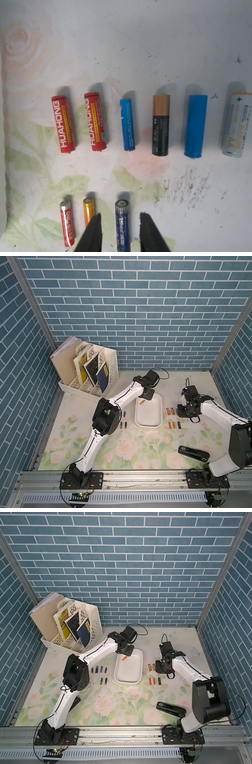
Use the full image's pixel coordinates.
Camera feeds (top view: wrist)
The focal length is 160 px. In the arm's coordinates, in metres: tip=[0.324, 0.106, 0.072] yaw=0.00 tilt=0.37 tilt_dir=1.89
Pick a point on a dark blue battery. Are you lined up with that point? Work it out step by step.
Dark blue battery: pixel (121, 228)
Spot straight below the gripper: (123, 176)
Offset right in the image: about 0.000 m
Offset up in the image: about -0.044 m
Image right, in the arm's axes = (cos(yaw), sin(yaw)) = (cos(0.00), sin(0.00)) = (1.000, 0.000)
Image up, in the arm's axes = (-sin(yaw), cos(yaw)) = (0.000, 1.000)
Move = offset right * image right + offset up * image up = 0.000 * (1.000, 0.000) + (-0.044) * (0.000, 1.000) = (0.000, -0.044) m
Goal = tip + move = (0.324, 0.106) + (0.000, -0.044) = (0.324, 0.062) m
Distance to move = sqrt(0.000^2 + (-0.044)^2) = 0.044 m
Lined up (within 0.02 m)? 0.044 >= 0.02, so no
